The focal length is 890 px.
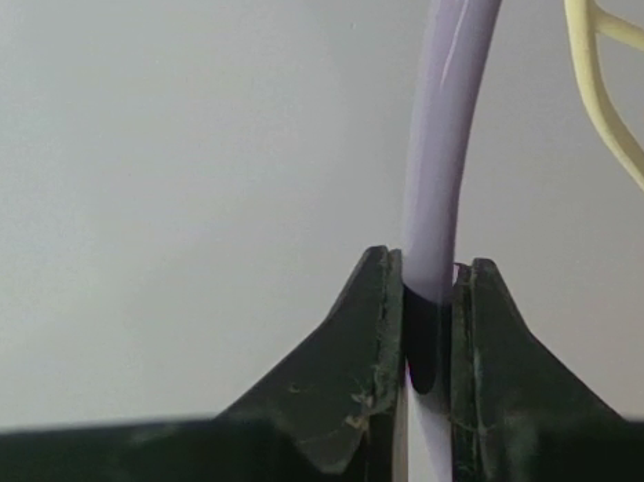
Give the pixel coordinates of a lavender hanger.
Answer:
(465, 3)

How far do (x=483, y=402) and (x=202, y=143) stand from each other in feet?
1.54

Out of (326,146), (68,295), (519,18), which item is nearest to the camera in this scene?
(519,18)

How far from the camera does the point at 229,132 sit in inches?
21.25

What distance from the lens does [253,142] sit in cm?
54.2

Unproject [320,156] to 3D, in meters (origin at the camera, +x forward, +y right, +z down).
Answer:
(0.544, 0.001, -0.052)

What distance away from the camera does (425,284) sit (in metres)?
0.12

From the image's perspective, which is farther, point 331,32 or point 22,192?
point 22,192

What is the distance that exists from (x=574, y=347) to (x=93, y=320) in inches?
12.74

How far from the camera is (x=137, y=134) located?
542 mm

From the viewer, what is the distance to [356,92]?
20.61 inches

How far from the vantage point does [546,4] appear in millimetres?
495

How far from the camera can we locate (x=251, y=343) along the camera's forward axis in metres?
0.61

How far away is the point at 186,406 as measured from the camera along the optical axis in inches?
25.10

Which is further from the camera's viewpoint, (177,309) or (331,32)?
(177,309)

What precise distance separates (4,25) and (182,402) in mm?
274

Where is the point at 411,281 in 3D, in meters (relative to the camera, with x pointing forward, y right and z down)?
(0.125, 0.013, 0.006)

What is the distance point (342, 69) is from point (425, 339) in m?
0.41
